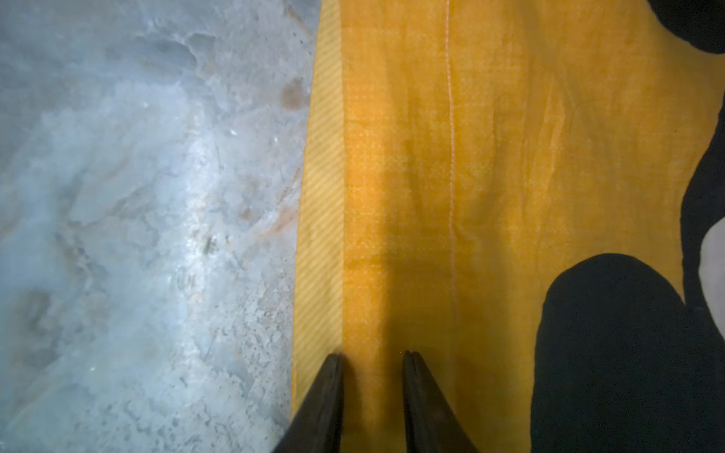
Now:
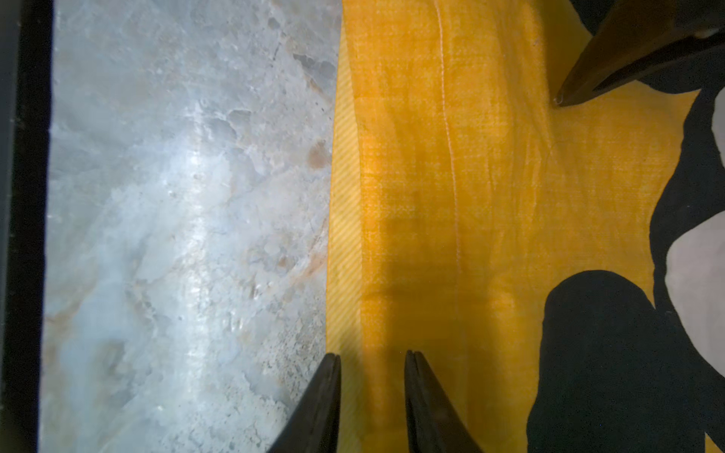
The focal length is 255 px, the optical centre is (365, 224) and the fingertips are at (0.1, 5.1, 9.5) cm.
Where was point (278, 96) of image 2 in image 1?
[249, 21]
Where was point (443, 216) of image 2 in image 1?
[438, 173]
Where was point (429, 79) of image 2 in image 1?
[431, 10]
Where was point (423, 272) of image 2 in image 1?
[415, 237]
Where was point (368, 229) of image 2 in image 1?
[352, 184]
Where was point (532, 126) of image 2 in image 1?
[555, 76]
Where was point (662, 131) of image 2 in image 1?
[697, 98]
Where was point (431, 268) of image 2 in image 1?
[423, 232]
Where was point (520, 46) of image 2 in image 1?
out of view
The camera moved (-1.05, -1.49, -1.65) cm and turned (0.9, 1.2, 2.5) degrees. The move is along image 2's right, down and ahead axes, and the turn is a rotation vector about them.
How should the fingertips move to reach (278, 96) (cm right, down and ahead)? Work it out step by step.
Match in image 1: (249, 21)
Lens distortion: small
Without the rotation = (249, 21) rotated by (-0.9, -1.2, -2.5) degrees = (235, 31)
Disparity in y = 31 - 96 = -65 px
Pixels from centre = 31 - 224 = -193 px
Depth = (focal length * move down - pixels from centre * move ahead) / disparity = (255 * (-1.49) - (-193) * (-1.65)) / (-65) = (-379.95 - 318.45) / (-65) = -698.4 / (-65) = 10.7 cm
Right of the camera: about -3.7 cm
Down from the camera: about -5.0 cm
Offset = (right, down, depth) - fingertips = (-3.7, -5.0, 10.7) - (0.1, 5.1, 9.5) = (-3.8, -10.1, 1.2) cm
Would the fingertips close on that exact spot? no
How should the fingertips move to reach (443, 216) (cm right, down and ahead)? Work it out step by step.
Match in image 1: (438, 173)
Lens distortion: small
Without the rotation = (438, 173) rotated by (-0.9, -1.2, -2.5) degrees = (430, 174)
Disparity in y = 174 - 216 = -42 px
Pixels from centre = 174 - 224 = -50 px
Depth = (focal length * move down - pixels from centre * move ahead) / disparity = (255 * (-1.49) - (-50) * (-1.65)) / (-42) = (-379.95 - 82.5) / (-42) = -462.45 / (-42) = 11.0 cm
Right of the camera = (x - centre x) * depth / focal length = (443 - 365) * 11.0 / 255 = 3.4 cm
Down from the camera = (y - centre y) * depth / focal length = (216 - 224) * 11.0 / 255 = -0.3 cm
Offset = (right, down, depth) - fingertips = (3.4, -0.3, 11.0) - (0.1, 5.1, 9.5) = (3.3, -5.4, 1.5) cm
Would the fingertips close on that exact spot? no
